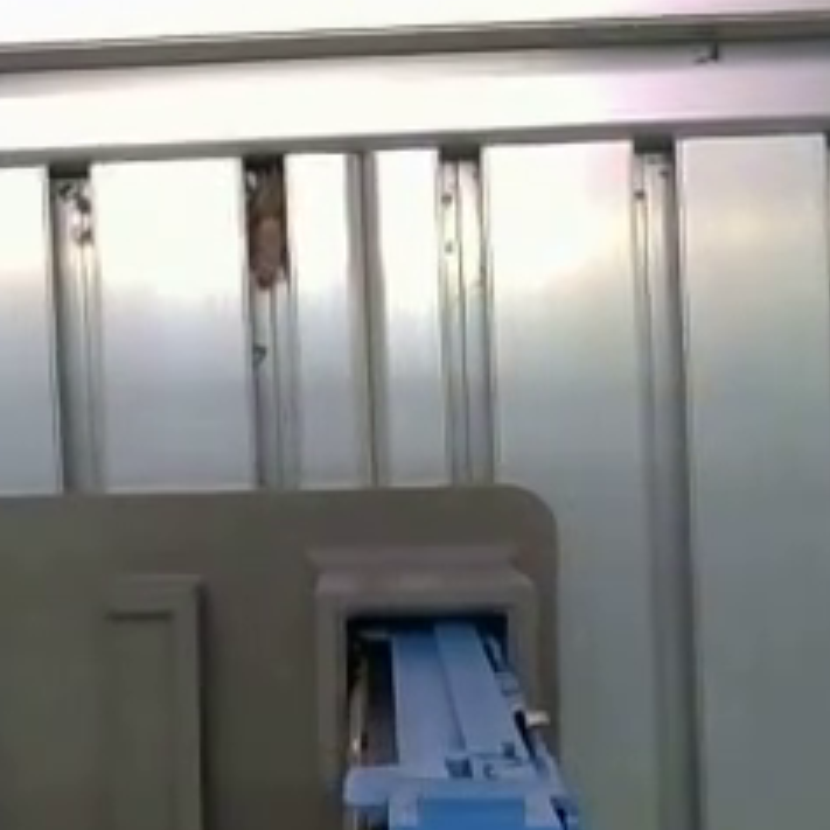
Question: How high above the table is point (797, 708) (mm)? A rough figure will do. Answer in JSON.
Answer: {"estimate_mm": 0}

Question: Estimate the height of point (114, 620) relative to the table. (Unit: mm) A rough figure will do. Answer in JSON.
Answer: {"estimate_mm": 16}

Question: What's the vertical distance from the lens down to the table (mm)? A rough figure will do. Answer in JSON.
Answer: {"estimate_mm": 285}

